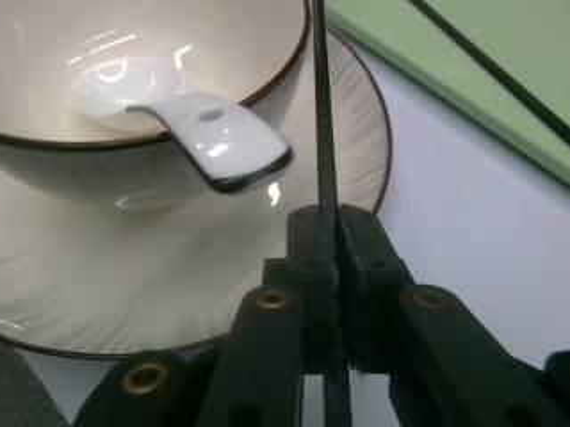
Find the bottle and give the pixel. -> The camera can't see the bottle from here.
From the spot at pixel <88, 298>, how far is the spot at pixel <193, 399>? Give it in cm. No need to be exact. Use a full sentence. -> The vector from the spot at pixel <88, 298> to the spot at pixel <193, 399> has a length of 9 cm.
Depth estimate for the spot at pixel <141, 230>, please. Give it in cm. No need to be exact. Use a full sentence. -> In this image, the depth of the spot at pixel <141, 230> is roughly 15 cm.
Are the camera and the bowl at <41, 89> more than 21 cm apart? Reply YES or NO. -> NO.
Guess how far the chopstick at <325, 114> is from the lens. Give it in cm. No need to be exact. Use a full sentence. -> Along the camera's viewing axis, the chopstick at <325, 114> is 11 cm out.
